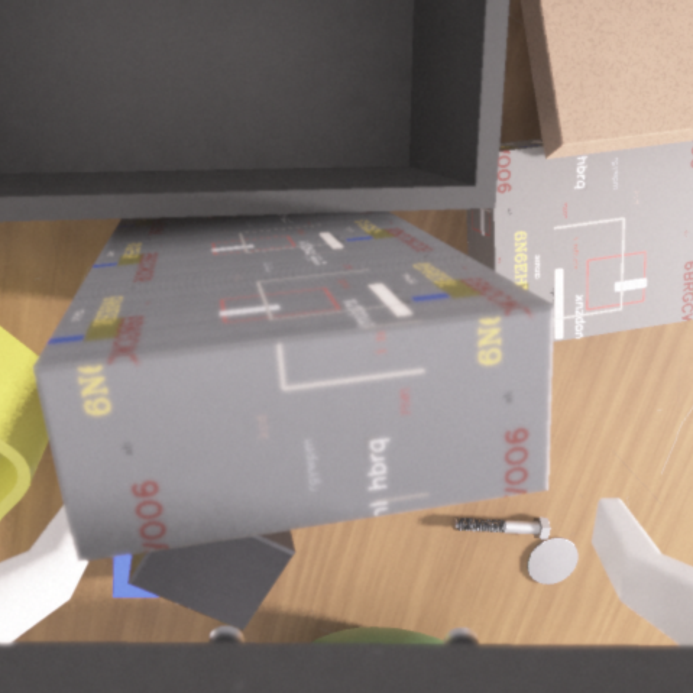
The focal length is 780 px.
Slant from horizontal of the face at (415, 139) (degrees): 89
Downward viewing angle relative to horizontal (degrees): 70
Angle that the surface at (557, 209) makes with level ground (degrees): 0
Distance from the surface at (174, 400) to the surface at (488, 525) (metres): 0.25
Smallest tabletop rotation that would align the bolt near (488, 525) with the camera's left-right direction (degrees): 9
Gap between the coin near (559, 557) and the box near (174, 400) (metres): 0.15
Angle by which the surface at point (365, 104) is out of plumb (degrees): 90
